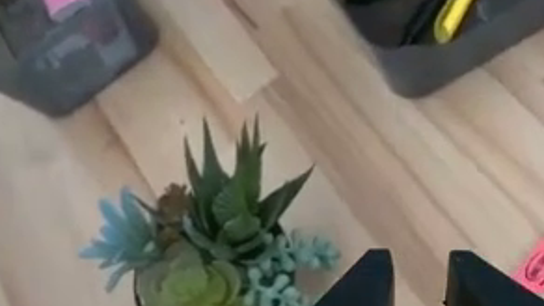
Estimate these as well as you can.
The photo places the spot at column 407, row 265 at a depth of 40.0 cm.
The distance between the lens and the spot at column 440, row 51 is 39.9 cm.
Between the spot at column 211, row 12 and the spot at column 539, row 66, the more distant from the lens is the spot at column 211, row 12.
The 3D distance between the spot at column 407, row 265 and the spot at column 4, row 191 comes to 34.5 cm.
Measured from the camera, the spot at column 4, row 191 is 54.3 cm away.
The vector from the spot at column 82, row 265 to the spot at column 211, row 12 has a length of 23.6 cm.
The real-world distance between the spot at column 440, row 51 and the spot at column 539, row 66 is approximately 8.7 cm.
